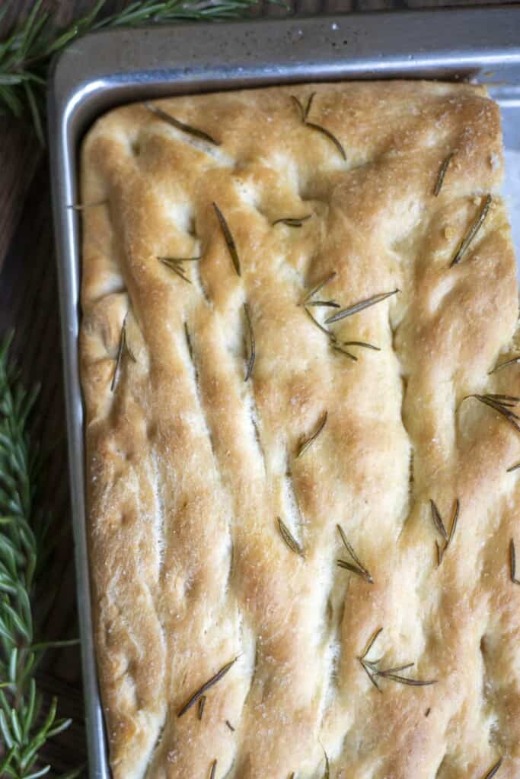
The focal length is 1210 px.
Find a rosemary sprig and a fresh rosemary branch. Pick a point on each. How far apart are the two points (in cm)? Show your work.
Rosemary sprig: pixel (120, 354), depth ≈ 42.5 cm
Fresh rosemary branch: pixel (387, 672), depth ≈ 40.2 cm
Difference across the image ≈ 14.0 cm
Depth difference = 42.5 − 40.2 = 2.3 cm
Straight-line distance = √(difference across the image² + depth difference²) = √(14.0² + 2.3²) = 14.2 cm
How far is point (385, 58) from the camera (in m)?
0.436
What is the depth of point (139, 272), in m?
0.426
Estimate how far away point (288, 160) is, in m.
0.432
